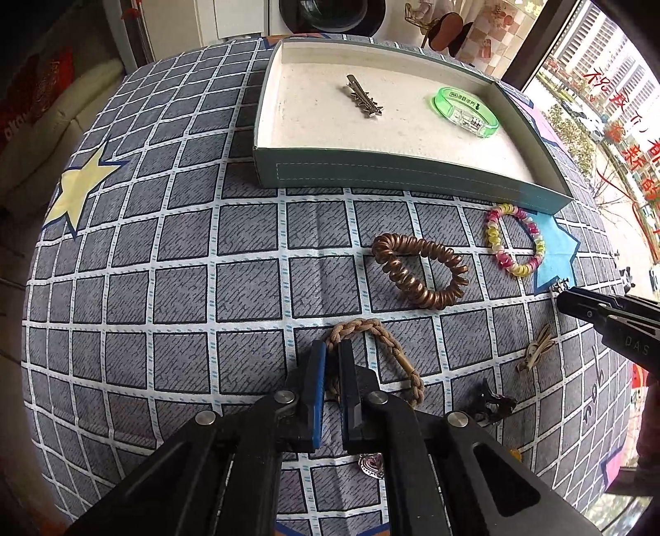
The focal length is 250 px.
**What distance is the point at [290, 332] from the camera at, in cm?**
It's 12.8 cm away.

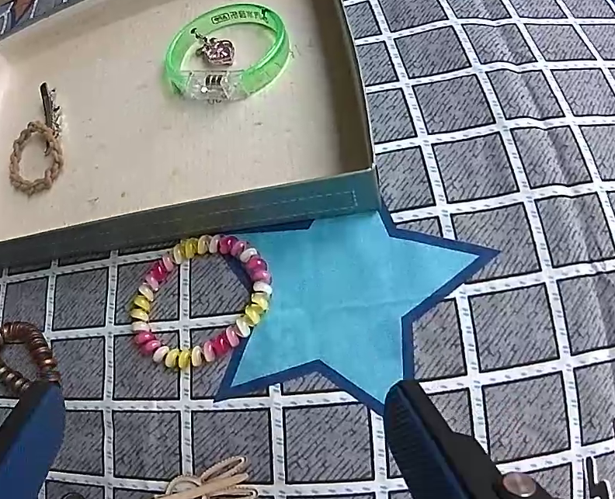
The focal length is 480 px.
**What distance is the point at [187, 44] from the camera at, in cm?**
It's 28.0 cm away.

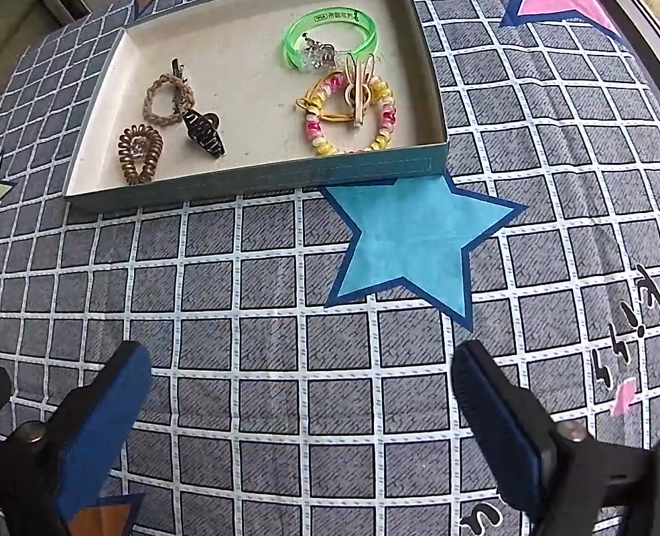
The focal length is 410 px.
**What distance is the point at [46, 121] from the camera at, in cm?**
It's 36.3 cm away.

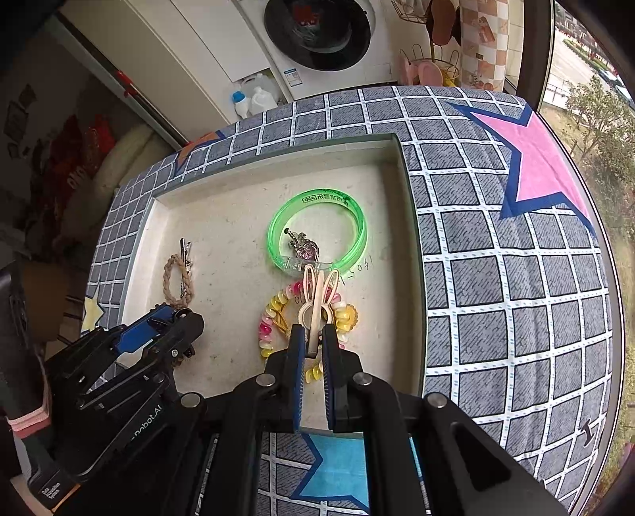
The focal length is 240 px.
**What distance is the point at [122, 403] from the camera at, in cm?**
It's 8.3 cm away.

